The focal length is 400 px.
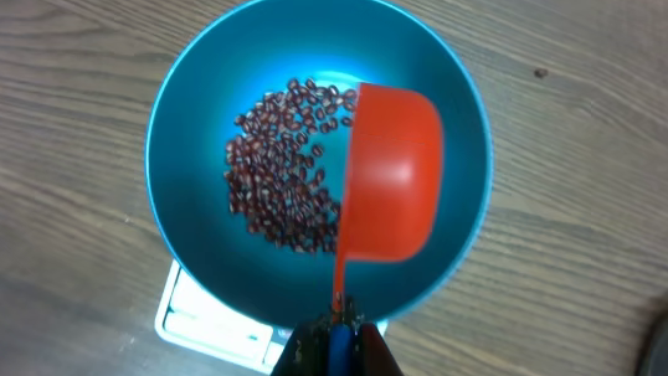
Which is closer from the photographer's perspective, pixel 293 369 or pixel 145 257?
pixel 293 369

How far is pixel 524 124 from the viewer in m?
0.30

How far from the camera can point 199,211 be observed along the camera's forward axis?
8.91 inches

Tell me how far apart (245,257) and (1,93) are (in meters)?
0.22

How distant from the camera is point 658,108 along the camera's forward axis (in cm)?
29.9

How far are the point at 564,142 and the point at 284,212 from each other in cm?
21.6

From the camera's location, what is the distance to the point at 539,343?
0.978 ft

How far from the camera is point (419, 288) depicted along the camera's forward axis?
7.91 inches

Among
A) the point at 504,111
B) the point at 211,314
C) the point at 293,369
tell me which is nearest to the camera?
the point at 293,369

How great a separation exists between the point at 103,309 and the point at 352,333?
277 millimetres

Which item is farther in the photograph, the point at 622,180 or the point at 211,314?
the point at 622,180

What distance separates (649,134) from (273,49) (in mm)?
288

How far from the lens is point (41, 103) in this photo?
293mm

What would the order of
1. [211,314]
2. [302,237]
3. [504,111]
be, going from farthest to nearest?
[504,111] > [211,314] > [302,237]

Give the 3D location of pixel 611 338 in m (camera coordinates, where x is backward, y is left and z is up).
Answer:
(-0.299, -0.215, -0.116)

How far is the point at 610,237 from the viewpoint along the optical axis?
299mm

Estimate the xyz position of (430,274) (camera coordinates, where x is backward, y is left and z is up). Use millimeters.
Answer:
(-203, -49, -44)

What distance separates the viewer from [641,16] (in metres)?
0.30

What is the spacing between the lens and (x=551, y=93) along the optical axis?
0.978ft

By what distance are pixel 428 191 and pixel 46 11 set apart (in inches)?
12.34

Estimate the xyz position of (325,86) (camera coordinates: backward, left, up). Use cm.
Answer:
(-25.2, 0.5, 6.3)

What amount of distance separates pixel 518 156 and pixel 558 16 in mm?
111
